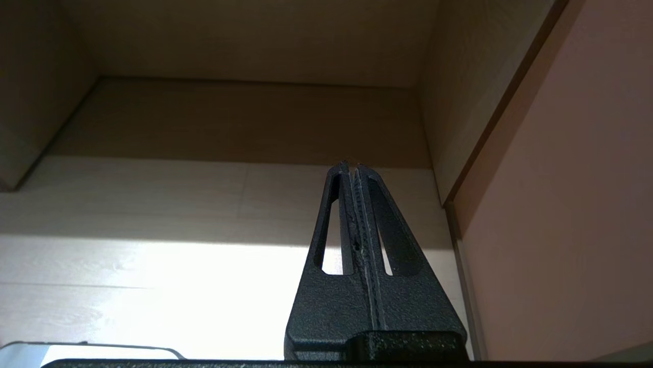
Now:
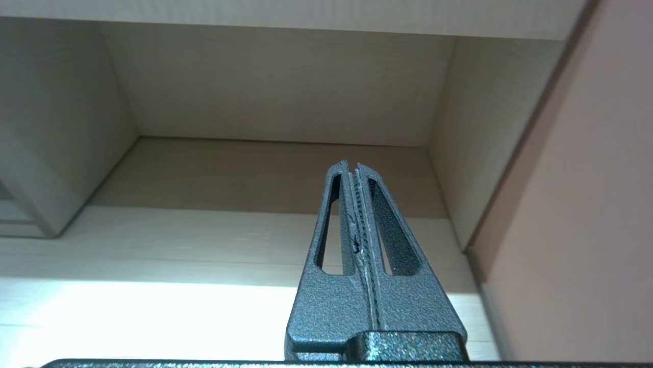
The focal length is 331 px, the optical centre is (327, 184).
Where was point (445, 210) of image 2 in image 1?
[429, 160]
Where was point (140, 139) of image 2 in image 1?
[101, 79]
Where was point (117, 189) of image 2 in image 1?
[77, 138]
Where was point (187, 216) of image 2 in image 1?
[154, 167]
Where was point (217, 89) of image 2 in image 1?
[178, 21]
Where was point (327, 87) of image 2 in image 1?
[304, 19]
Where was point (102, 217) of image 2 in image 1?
[63, 169]
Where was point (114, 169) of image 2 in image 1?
[73, 115]
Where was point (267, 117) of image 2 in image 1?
[239, 54]
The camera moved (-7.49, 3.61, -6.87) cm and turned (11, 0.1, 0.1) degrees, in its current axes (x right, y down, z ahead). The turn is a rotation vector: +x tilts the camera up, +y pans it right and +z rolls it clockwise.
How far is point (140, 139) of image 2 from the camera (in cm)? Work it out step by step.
Match in image 1: (101, 79)
Lens distortion: small
Without the rotation = (101, 79) rotated by (-11, -0.1, -0.1) degrees = (109, 146)
Disparity in x = 109 - 140 = -31 px
Pixels from centre = 109 - 327 = -218 px
Depth = (focal length × move right - pixels from centre × move ahead) / disparity = (331 × (-7.49) - (-218) × (-6.87)) / (-31) = (-2479.19 - 1497.66) / (-31) = -3976.85 / (-31) = 128.3 cm
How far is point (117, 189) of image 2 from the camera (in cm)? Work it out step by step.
Match in image 1: (77, 138)
Lens distortion: small
Without the rotation = (77, 138) rotated by (-11, -0.1, -0.1) degrees = (78, 202)
Disparity in x = 78 - 117 = -39 px
Pixels from centre = 78 - 327 = -249 px
Depth = (focal length × move right - pixels from centre × move ahead) / disparity = (331 × (-7.49) - (-249) × (-6.87)) / (-39) = (-2479.19 - 1710.63) / (-39) = -4189.82 / (-39) = 107.4 cm
